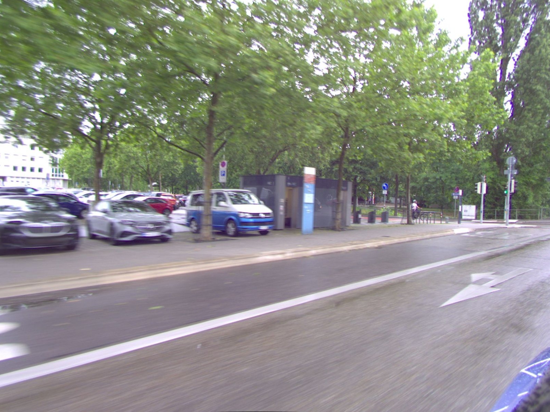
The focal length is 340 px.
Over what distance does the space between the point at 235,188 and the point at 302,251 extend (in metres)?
5.57

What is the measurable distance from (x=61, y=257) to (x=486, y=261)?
34.8 feet

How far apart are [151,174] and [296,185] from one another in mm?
57613

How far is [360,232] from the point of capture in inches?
598

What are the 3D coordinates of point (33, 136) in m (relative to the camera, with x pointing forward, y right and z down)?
(17.01, -12.47, -3.47)

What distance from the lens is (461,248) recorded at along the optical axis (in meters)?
11.6

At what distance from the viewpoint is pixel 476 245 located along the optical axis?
41.0 ft

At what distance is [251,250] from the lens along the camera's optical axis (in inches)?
368

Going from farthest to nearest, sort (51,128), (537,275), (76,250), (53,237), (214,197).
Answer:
1. (51,128)
2. (214,197)
3. (76,250)
4. (53,237)
5. (537,275)

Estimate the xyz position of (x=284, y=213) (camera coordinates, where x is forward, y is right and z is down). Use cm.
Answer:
(1986, 50, 41)

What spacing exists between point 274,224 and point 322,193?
18.1 feet

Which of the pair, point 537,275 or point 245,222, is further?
point 245,222

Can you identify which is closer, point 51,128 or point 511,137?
point 51,128

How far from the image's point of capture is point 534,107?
3118 centimetres

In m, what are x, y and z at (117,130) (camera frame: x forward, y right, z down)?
(25.09, -11.92, -5.43)

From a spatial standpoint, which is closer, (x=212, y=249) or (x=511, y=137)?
(x=212, y=249)

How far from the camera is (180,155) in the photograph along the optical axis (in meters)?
25.4

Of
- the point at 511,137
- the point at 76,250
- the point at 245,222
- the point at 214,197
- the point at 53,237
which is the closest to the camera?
the point at 53,237

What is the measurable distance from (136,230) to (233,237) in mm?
3793

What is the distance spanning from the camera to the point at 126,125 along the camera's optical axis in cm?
2567

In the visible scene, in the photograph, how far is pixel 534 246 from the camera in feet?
41.6

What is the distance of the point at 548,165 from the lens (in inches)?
1318

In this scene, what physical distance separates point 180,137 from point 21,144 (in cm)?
887
